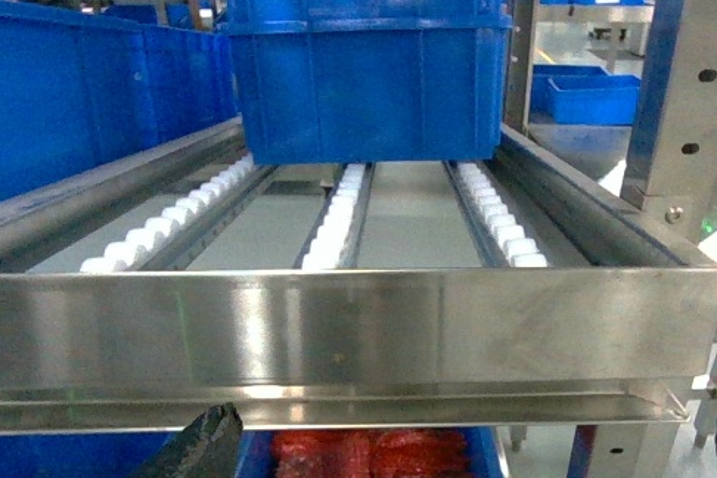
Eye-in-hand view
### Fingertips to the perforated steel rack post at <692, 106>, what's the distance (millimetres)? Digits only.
369

